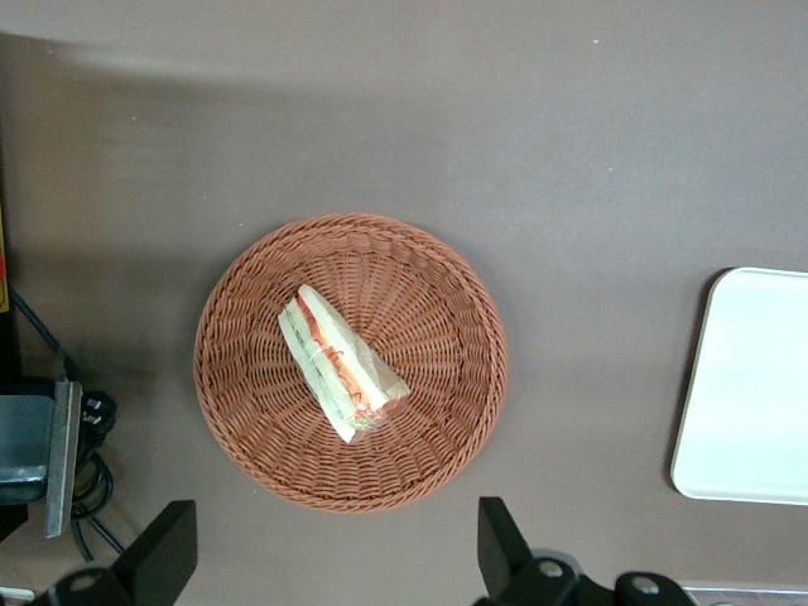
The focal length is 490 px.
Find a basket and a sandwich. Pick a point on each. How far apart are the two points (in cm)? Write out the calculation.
Basket: at (246, 418), depth ≈ 49.1 cm
Sandwich: at (338, 364), depth ≈ 41.5 cm
Offset in the image plane ≈ 12.1 cm
Depth offset = 49.1 - 41.5 = 7.6 cm
Total distance = sqrt(offset in the image plane^2 + depth offset^2) = sqrt(12.1^2 + 7.6^2) = 14.3 cm
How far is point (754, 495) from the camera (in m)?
0.563
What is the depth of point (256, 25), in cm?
45.2
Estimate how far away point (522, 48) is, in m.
0.466
